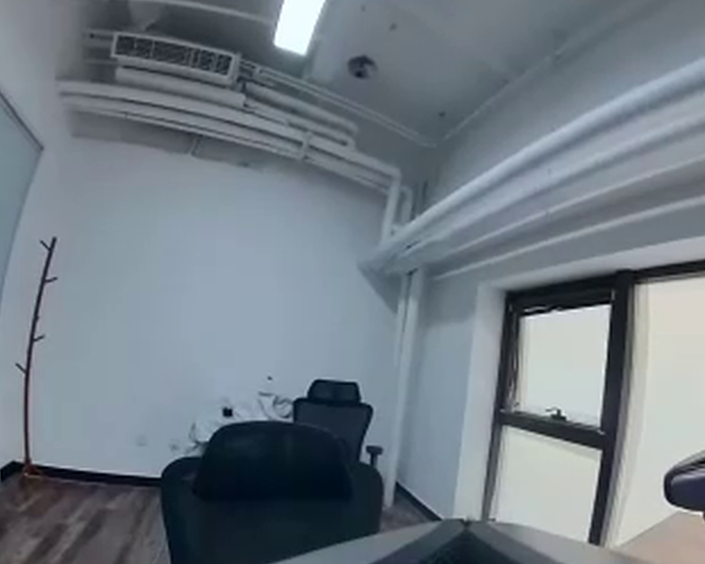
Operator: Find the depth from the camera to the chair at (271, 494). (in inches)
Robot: Close to 27.3 inches.
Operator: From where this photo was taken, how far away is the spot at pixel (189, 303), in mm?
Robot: It's 2628 millimetres away.
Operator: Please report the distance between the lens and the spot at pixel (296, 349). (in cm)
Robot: Somewhere near 275.4 centimetres.
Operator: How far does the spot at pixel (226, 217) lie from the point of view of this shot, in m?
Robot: 2.842 metres or so.
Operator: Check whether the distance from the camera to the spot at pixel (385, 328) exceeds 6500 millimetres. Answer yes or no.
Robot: No.
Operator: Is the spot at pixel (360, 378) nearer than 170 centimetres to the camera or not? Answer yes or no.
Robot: No.
